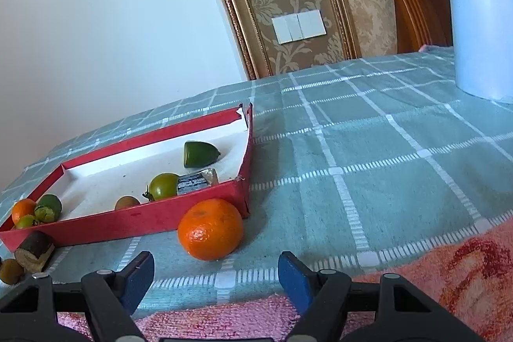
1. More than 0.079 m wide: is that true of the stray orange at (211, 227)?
No
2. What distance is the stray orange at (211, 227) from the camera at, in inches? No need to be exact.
7 in
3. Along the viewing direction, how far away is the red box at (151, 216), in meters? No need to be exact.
0.24 m
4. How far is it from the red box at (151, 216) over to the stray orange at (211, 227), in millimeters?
70 mm
